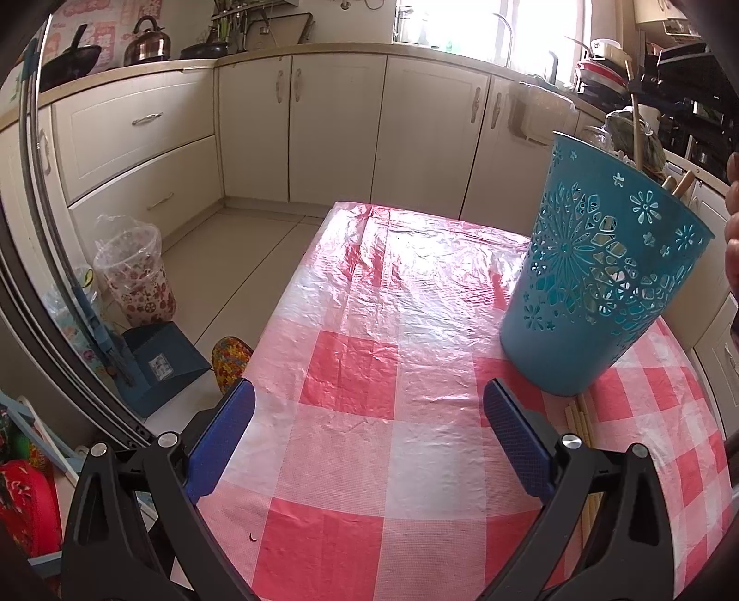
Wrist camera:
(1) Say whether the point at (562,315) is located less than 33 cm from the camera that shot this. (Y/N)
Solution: Y
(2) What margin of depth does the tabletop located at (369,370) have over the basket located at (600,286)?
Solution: about 6.2 cm
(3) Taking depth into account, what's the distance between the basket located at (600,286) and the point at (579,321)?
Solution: about 2.7 cm
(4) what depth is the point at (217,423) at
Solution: about 7.8 cm
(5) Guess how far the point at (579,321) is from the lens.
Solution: about 13.1 cm
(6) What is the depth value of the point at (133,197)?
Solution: about 68.5 cm
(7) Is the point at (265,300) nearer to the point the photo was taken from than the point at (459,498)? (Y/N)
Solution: N
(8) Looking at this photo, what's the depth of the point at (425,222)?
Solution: about 33.8 cm
